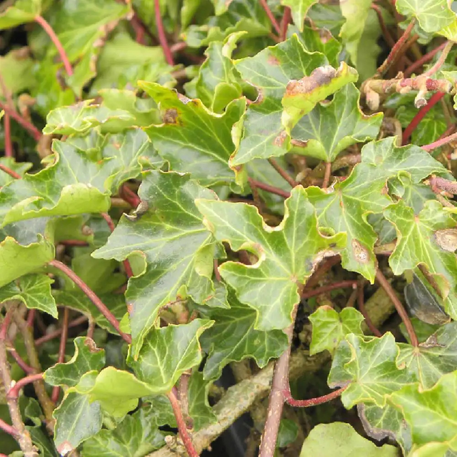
Between the brown stem located at (x=61, y=352) and the ivy leaf located at (x=163, y=249), the distance is 78 millimetres.
Physically, the ivy leaf located at (x=163, y=249) is about 70 millimetres in length.
Looking through the camera, the ivy leaf located at (x=163, y=249) is about 298 millimetres away.
